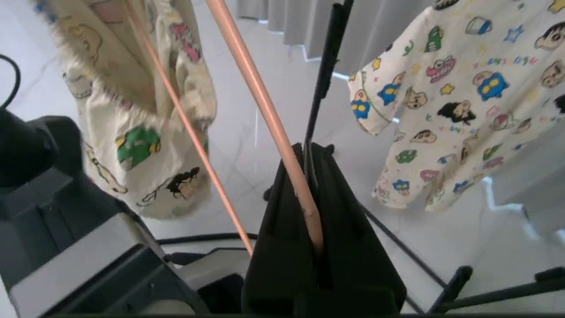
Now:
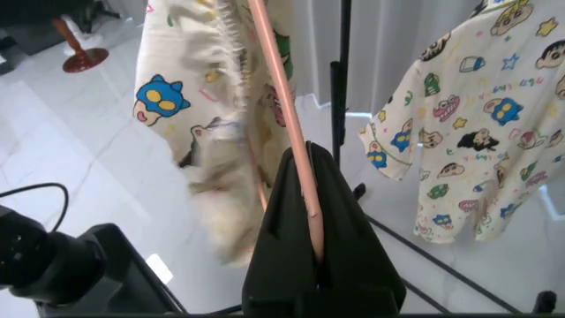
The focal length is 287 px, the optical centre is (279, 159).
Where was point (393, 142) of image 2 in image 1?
[380, 94]
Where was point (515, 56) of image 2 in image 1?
[520, 28]
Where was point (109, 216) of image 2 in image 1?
hidden
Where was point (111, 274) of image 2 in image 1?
[63, 167]
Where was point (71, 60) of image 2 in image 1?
out of view
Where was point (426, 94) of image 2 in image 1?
[426, 49]
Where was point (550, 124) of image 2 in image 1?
[525, 109]
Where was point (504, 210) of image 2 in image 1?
[458, 186]
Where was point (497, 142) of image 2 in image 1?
[474, 117]
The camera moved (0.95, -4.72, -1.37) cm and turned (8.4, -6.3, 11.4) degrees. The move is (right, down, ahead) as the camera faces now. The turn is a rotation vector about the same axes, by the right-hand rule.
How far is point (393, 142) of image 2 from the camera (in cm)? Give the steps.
Match in image 1: (380, 94)
Lens distortion: small
Without the rotation = (380, 94) rotated by (-8.4, 6.3, -11.4) degrees = (402, 113)
Disparity in y = 113 - 142 = -29 px
Pixels from centre = 113 - 159 = -46 px
Depth = (focal length * move down - pixels from centre * move ahead) / disparity = (287 * (-4.72) - (-46) * (-1.37)) / (-29) = (-1354.64 - 63.02) / (-29) = -1417.66 / (-29) = 48.9 cm
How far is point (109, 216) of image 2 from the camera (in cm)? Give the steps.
Match in image 1: hidden, so can't triangulate
Depth by eye: about 137.1 cm
